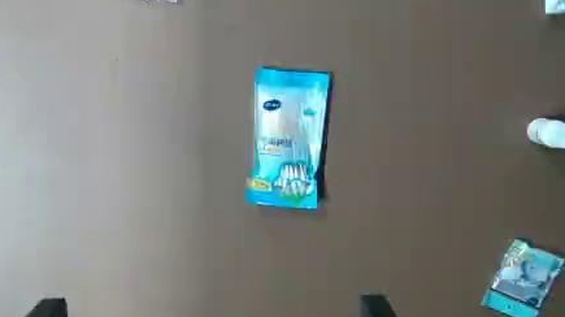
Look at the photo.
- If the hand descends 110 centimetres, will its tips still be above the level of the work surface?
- no
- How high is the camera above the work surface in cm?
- 65.0 centimetres
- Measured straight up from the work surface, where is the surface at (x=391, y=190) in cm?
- 0.0 centimetres
